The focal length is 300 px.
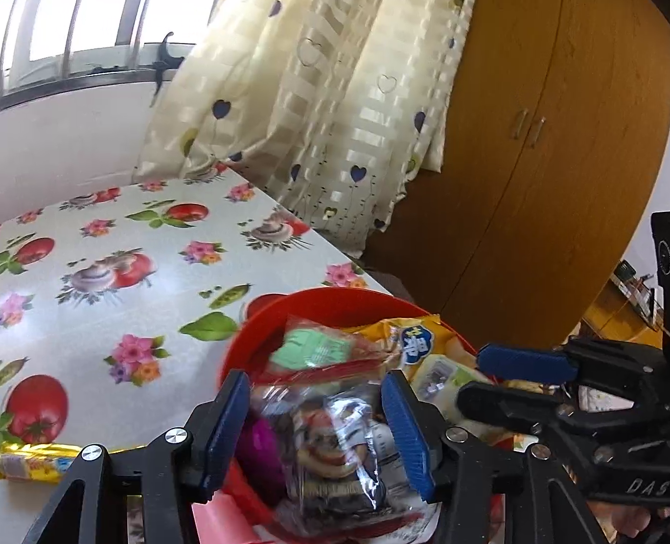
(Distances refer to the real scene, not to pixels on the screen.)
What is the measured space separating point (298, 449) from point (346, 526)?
4.4 cm

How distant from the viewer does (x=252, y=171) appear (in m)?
0.559

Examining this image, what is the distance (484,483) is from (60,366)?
282mm

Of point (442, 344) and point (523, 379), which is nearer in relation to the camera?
point (523, 379)

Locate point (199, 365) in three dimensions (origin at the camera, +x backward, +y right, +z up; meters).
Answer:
(-0.215, -0.108, -0.073)

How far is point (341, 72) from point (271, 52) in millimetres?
170

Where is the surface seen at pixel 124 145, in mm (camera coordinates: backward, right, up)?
(-433, -390, 255)

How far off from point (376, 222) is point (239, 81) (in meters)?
0.609

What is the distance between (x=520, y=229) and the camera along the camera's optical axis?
0.743m

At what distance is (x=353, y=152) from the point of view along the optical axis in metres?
0.772

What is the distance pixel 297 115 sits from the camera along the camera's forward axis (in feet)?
1.547

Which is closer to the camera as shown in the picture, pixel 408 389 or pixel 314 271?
pixel 408 389

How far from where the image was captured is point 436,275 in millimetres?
977

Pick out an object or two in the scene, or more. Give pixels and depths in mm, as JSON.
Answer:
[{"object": "wooden wardrobe", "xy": [535, 143], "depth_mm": 645}, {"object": "table", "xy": [85, 314], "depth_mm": 210}, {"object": "cream curtain", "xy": [315, 94], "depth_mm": 474}]

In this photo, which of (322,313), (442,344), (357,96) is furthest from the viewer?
(357,96)

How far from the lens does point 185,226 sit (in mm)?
377

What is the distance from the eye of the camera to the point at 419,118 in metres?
0.764

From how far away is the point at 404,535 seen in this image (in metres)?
0.095
